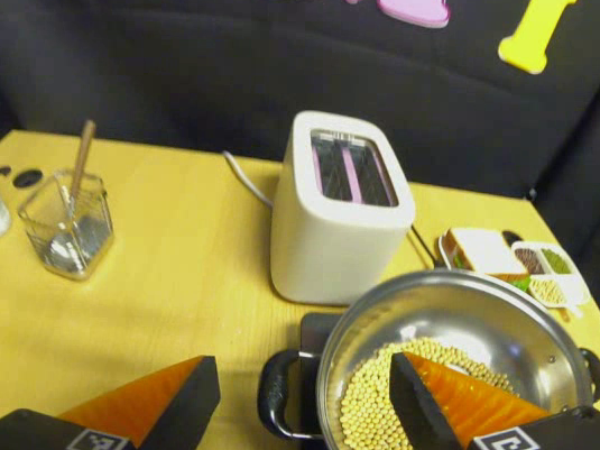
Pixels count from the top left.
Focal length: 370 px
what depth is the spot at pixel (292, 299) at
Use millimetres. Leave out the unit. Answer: 411
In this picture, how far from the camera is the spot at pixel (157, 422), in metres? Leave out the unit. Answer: 0.091
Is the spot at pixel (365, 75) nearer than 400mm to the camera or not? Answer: no
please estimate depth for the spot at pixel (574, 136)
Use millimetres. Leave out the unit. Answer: 742
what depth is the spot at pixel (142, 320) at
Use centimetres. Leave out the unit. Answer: 35.8
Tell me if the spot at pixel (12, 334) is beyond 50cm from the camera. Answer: no
